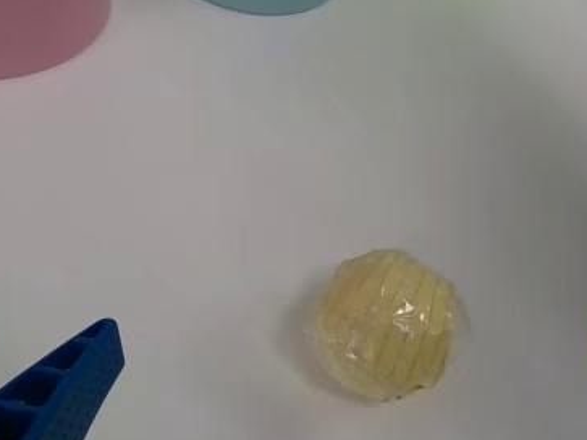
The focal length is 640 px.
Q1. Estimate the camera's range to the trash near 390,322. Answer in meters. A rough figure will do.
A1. 0.28 m

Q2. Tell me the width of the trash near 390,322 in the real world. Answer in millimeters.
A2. 66 mm

